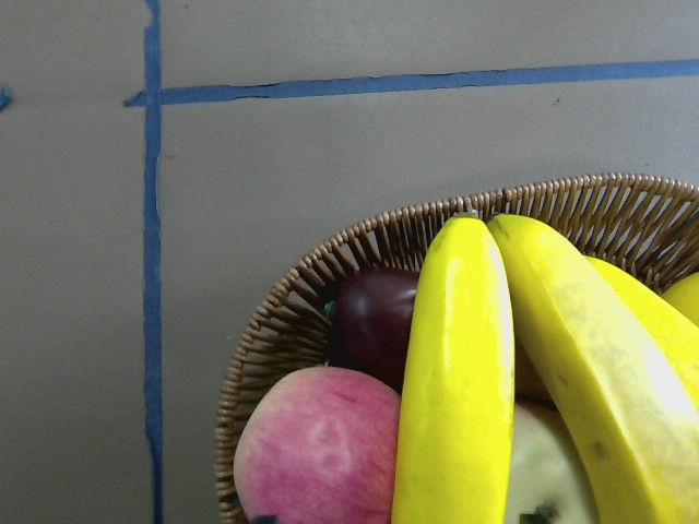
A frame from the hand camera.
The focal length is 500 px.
Operator: Straight-line distance, the spot at pixel (656, 460) to the spot at pixel (354, 134)? (in centimeters) Use a full sentence.
Robot: The distance from the spot at pixel (656, 460) to the spot at pixel (354, 134) is 21.7cm.
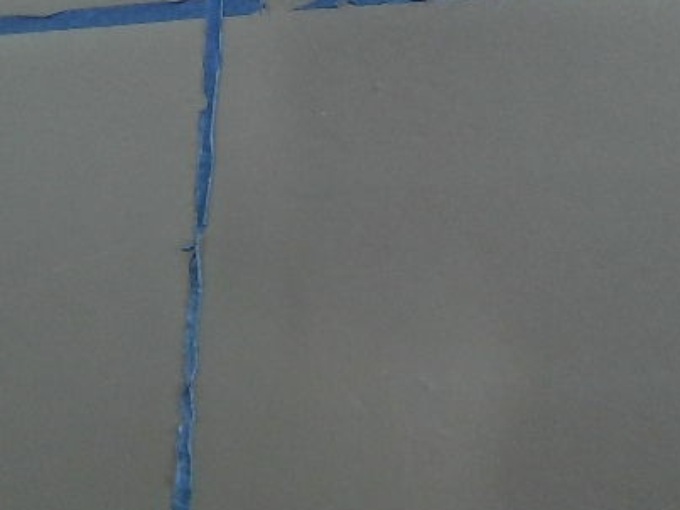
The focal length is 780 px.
Operator: Straight-line distance, the spot at pixel (68, 370) to the spot at pixel (61, 259)? (in centimeters) Use a full sentence.
Robot: The distance from the spot at pixel (68, 370) to the spot at pixel (61, 259) is 5.3cm.
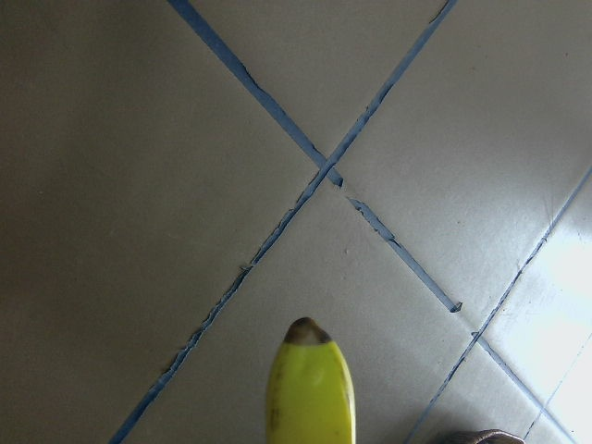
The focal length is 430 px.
Operator: Straight-line distance, the spot at pixel (256, 212) to the spot at pixel (82, 389)? (in centimeters) Use a full sentence.
Robot: The distance from the spot at pixel (256, 212) to the spot at pixel (82, 389) is 18.3cm.
